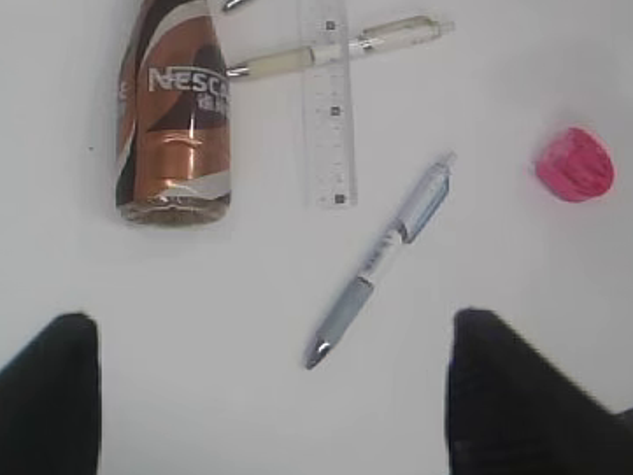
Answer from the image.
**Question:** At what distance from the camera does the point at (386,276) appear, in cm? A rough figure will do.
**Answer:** Relative to the camera, the point at (386,276) sits at a depth of 48 cm.

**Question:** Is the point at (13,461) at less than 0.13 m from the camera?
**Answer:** yes

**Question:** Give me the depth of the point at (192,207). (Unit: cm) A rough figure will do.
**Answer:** In this image, the depth of the point at (192,207) is roughly 40 cm.

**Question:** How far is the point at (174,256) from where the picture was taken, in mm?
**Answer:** The depth of the point at (174,256) is 449 mm.

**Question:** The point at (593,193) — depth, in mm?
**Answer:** The distance from the camera to the point at (593,193) is 505 mm.

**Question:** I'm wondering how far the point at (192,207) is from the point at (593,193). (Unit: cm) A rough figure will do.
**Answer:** distance from the point at (593,193) to the point at (192,207) is roughly 24 cm

